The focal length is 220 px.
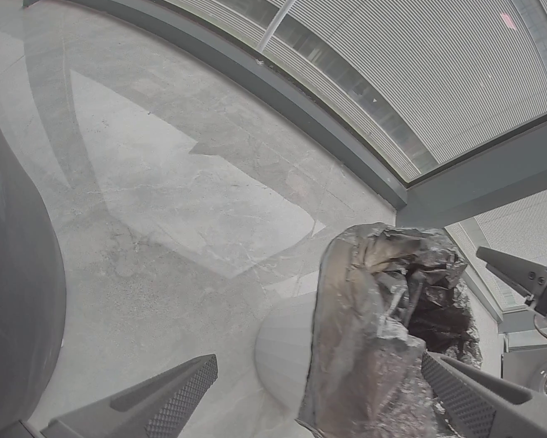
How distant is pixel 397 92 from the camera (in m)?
0.431

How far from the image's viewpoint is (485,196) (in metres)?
0.355

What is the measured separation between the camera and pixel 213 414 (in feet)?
0.734

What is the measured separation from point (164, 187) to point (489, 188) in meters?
0.655

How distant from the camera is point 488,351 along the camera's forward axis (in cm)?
72.0

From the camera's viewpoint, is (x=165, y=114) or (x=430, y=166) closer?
(x=165, y=114)

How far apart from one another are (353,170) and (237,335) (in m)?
0.493

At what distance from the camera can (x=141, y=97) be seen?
363 millimetres

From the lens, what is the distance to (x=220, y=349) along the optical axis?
0.270 metres

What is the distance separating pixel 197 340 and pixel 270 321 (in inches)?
4.52

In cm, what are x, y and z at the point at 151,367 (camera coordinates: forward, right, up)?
(22.3, -16.4, -17.8)

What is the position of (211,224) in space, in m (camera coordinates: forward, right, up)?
(0.339, -0.096, -0.007)

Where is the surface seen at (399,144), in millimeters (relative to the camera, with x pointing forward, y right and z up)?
(535, 342, 219)

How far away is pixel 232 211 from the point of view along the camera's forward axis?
1.196 feet

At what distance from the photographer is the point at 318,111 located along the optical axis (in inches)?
20.58

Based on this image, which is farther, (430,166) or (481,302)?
(481,302)

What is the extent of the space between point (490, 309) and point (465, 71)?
139.7cm

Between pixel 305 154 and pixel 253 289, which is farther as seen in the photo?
pixel 305 154

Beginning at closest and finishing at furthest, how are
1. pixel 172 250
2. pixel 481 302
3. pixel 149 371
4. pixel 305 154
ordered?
pixel 149 371
pixel 172 250
pixel 305 154
pixel 481 302

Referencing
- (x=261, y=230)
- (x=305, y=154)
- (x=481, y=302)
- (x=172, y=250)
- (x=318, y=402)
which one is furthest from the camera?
(x=481, y=302)

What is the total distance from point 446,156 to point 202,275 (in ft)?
2.183

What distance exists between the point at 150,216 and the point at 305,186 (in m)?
0.301

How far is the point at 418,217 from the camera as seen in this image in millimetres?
515
